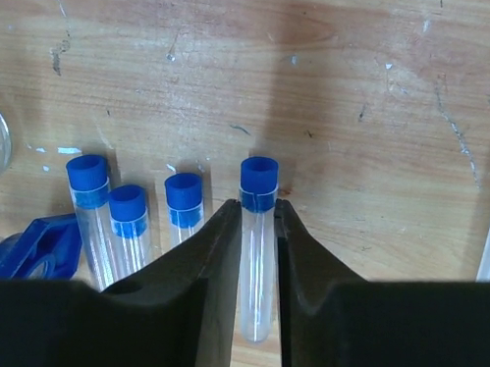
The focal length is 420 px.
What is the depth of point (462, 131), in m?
0.14
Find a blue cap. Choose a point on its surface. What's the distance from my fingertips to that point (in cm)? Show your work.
Where the fingertips would meet: at (258, 211), depth ≈ 14.9 cm
Blue cap: at (86, 168), depth ≈ 14.5 cm
Forward = object depth − fingertip depth = 14.5 − 14.9 = -0.4 cm
Right of the fingertips ≈ -5.9 cm
Down from the fingertips ≈ -1.5 cm
Straight-line distance = √(forward² + right² + down²) = √((-0.4)² + (-5.9)² + (-1.5)²) = 6.1 cm
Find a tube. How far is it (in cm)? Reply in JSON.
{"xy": [259, 168], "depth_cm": 14.1}
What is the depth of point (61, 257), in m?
0.16
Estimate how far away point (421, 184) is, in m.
0.15
